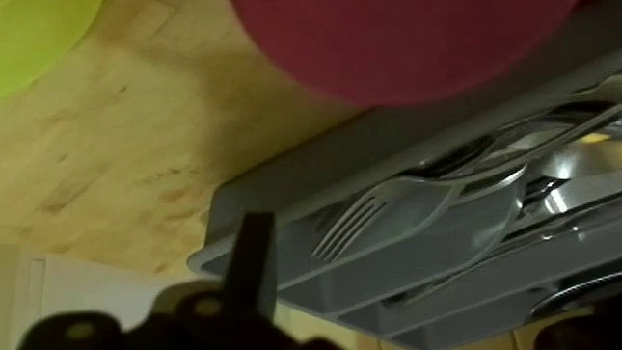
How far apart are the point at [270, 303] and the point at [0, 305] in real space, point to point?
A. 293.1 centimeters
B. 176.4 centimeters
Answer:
B. 176.4 centimeters
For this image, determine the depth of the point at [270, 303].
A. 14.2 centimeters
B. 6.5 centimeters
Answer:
A. 14.2 centimeters
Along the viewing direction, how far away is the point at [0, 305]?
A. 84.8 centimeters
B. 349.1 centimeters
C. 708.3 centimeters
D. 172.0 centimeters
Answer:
D. 172.0 centimeters
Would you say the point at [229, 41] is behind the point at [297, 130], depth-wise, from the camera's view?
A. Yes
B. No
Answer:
B. No
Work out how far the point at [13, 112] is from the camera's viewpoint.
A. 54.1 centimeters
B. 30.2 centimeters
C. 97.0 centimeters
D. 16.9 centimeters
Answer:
B. 30.2 centimeters
